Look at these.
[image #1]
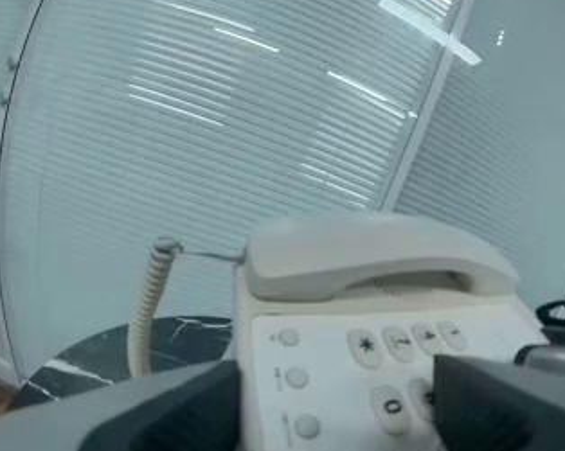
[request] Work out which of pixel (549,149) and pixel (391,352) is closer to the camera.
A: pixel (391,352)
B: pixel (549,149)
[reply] A
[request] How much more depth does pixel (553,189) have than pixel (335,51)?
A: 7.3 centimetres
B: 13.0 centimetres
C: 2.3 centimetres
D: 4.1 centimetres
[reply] B
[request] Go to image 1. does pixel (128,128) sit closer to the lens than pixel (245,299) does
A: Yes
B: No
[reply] B
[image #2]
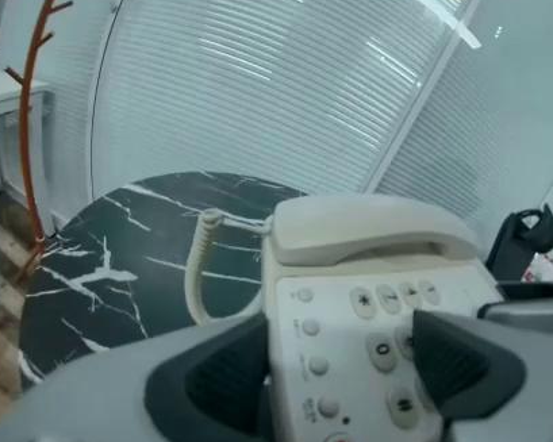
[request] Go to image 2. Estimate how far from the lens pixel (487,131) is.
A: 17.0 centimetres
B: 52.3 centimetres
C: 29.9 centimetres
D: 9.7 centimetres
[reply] B
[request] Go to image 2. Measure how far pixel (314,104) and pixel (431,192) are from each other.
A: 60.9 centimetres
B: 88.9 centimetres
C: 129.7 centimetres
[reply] A
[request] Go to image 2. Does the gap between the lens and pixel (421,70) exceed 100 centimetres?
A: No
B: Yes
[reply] A
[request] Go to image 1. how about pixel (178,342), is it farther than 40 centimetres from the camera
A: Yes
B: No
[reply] A
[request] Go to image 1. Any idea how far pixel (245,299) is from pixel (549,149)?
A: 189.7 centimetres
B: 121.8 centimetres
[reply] B
